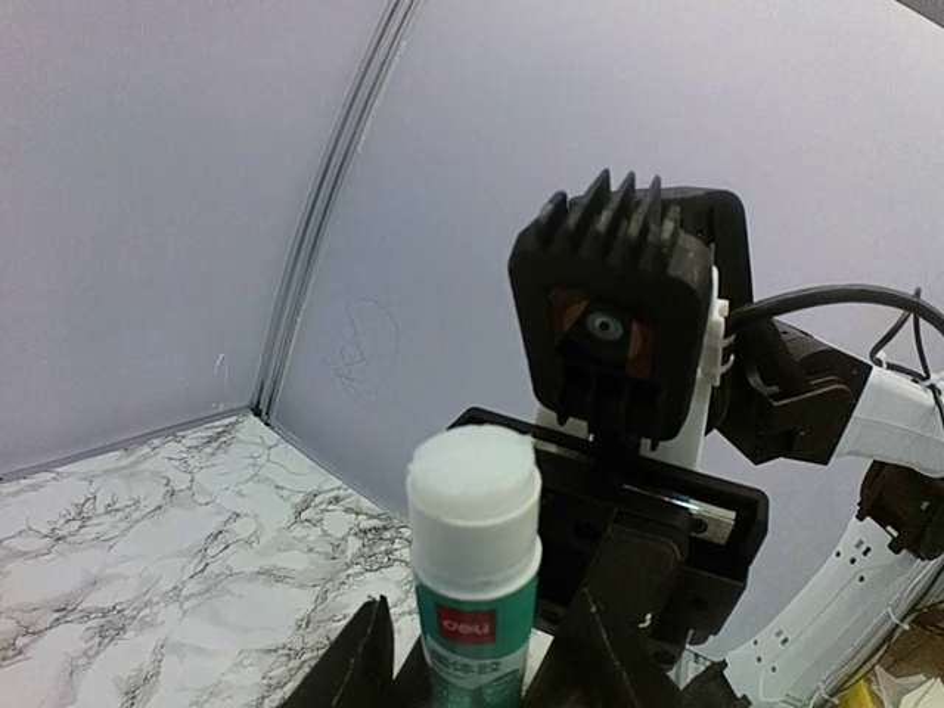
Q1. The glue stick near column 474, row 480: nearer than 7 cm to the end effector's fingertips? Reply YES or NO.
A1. YES

